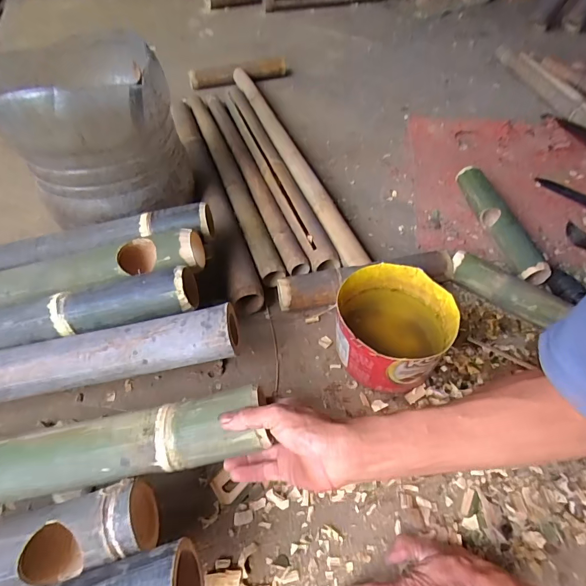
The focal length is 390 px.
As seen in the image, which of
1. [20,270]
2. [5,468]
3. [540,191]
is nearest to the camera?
[5,468]

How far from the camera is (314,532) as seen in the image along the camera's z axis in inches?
17.08

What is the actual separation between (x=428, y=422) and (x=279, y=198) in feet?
1.655

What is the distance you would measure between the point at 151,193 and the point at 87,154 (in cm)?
10.1

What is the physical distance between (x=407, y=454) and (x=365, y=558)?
0.596 feet

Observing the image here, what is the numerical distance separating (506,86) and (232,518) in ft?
3.750

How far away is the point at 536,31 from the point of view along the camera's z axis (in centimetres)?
111.9

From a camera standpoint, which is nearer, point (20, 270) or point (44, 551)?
point (44, 551)

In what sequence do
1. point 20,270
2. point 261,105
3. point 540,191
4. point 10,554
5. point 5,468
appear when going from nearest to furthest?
point 10,554 < point 5,468 < point 20,270 < point 540,191 < point 261,105

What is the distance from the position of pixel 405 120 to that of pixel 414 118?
22 mm

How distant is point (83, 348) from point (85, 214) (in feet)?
0.859

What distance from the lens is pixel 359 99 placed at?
0.944 m

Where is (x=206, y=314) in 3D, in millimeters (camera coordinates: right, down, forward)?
(-97, 23, 445)

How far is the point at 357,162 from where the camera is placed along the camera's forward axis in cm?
84.2

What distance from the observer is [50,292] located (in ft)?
1.680

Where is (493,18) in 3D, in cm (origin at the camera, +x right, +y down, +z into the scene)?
(61.6, -84.5, 117.8)

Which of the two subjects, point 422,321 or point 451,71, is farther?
point 451,71

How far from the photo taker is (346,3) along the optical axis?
1312mm

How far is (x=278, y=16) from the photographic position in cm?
136.1

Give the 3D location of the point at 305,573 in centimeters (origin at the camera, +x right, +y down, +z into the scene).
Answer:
(1.4, 29.0, 41.2)

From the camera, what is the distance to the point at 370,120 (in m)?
0.918

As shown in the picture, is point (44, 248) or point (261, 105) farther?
point (261, 105)

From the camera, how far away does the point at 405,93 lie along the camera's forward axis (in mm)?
957
